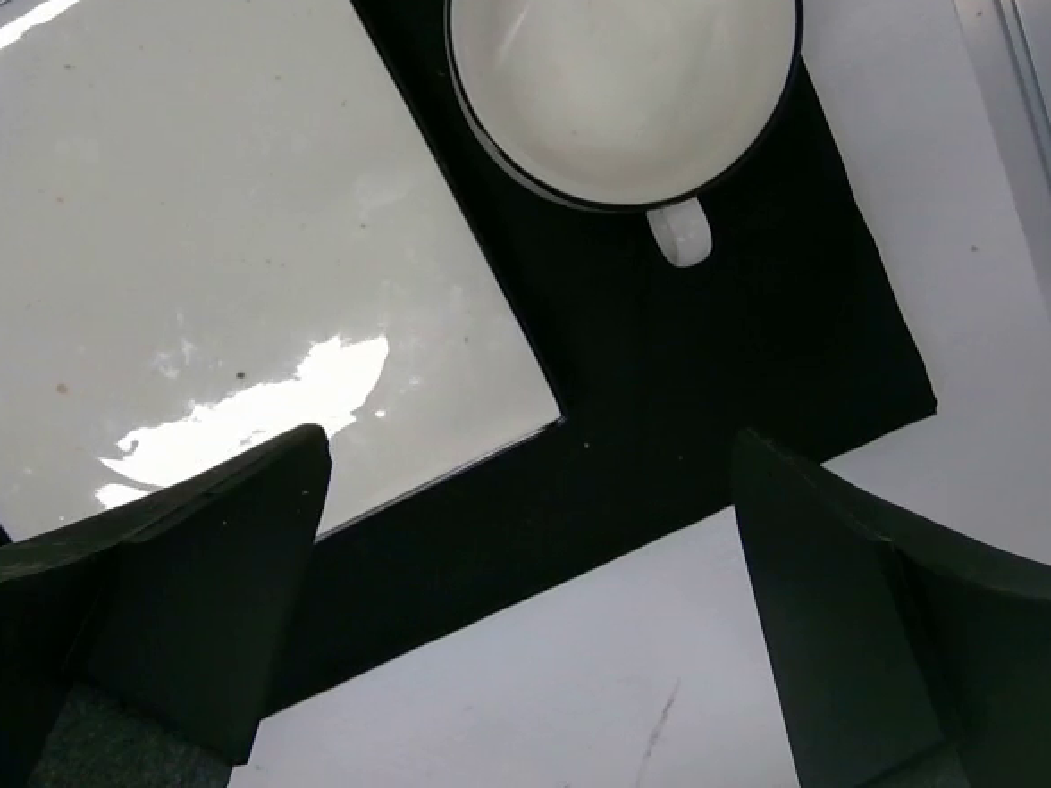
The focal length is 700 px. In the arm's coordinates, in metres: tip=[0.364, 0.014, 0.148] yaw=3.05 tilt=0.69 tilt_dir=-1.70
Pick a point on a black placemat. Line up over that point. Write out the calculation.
Black placemat: at (781, 340)
Where the gripper would land: (531, 351)
Offset right in the picture ≈ 0.097 m
Offset up in the picture ≈ 0.001 m
Picture right, in the arm's axes = (cos(yaw), sin(yaw)) = (cos(3.05), sin(3.05)) = (-0.996, 0.091)
Picture up, in the arm's axes = (-sin(yaw), cos(yaw)) = (-0.091, -0.996)
Move = offset right × picture right + offset up × picture up = 0.097 × (-0.996, 0.091) + 0.001 × (-0.091, -0.996) = (-0.097, 0.008) m
New position = tip + move = (0.364, 0.014) + (-0.097, 0.008) = (0.267, 0.022) m
Distance to move = √((-0.097)² + 0.008²) = 0.097 m
Lined up before moving (within 0.02 m)? 0.097 ≥ 0.02, so no
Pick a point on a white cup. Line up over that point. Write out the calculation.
White cup: at (622, 59)
Where the gripper would land: (531, 351)
Offset right in the picture ≈ 0.033 m
Offset up in the picture ≈ 0.103 m
Picture right, in the arm's axes = (cos(yaw), sin(yaw)) = (cos(3.05), sin(3.05)) = (-0.996, 0.091)
Picture up, in the arm's axes = (-sin(yaw), cos(yaw)) = (-0.091, -0.996)
Move = offset right × picture right + offset up × picture up = 0.033 × (-0.996, 0.091) + 0.103 × (-0.091, -0.996) = (-0.042, -0.100) m
New position = tip + move = (0.364, 0.014) + (-0.042, -0.100) = (0.322, -0.086) m
Distance to move = √((-0.042)² + (-0.100)²) = 0.108 m
Lined up before moving (within 0.02 m)? 0.108 ≥ 0.02, so no
